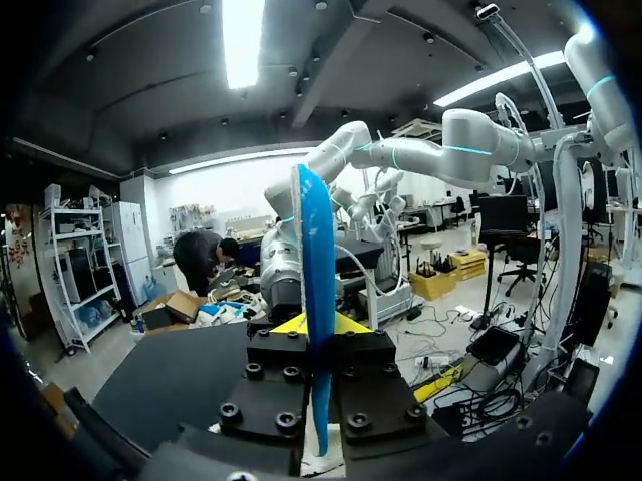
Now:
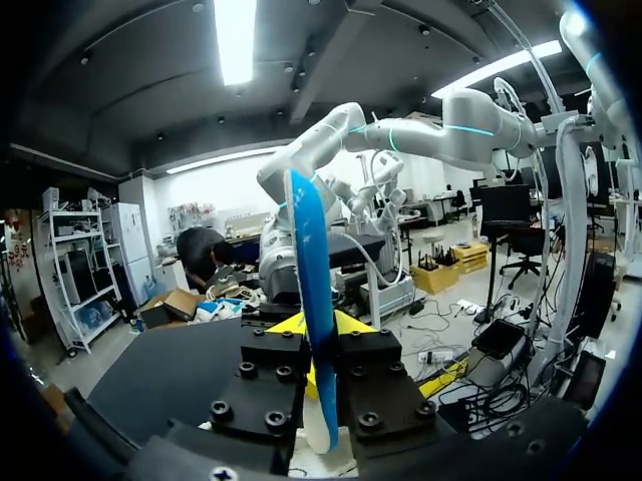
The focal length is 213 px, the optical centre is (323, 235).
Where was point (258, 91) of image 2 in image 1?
[262, 94]
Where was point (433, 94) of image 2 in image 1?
[435, 102]
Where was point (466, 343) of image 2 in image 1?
[462, 348]
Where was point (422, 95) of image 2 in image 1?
[425, 103]
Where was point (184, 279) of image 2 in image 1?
[184, 280]
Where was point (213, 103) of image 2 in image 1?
[217, 105]
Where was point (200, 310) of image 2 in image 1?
[201, 312]
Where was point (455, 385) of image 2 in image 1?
[451, 389]
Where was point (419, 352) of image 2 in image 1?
[416, 356]
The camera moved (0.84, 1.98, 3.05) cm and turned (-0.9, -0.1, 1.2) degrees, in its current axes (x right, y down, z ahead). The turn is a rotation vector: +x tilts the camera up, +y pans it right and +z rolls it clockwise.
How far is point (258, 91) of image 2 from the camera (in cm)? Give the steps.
In image 1: (262, 94)
Lens distortion: too large to triangulate
Estimated depth ≈ 301.0 cm
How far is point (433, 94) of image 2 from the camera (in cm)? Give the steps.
In image 1: (435, 102)
Lens distortion: too large to triangulate
Estimated depth ≈ 246.5 cm
